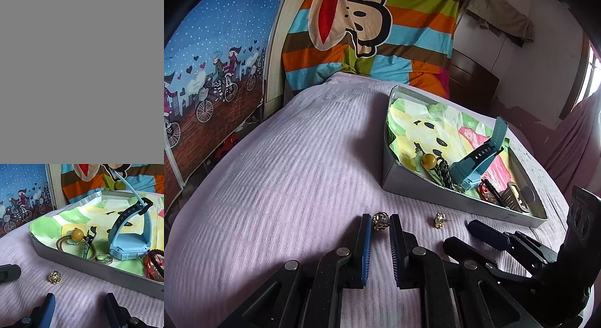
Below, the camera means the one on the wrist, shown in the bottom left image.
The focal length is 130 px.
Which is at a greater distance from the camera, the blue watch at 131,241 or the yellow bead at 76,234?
the yellow bead
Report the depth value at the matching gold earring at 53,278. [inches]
5.3in
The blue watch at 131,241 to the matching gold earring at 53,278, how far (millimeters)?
101mm
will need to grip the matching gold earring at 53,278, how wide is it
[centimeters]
1.5cm
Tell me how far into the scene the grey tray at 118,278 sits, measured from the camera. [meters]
0.109m
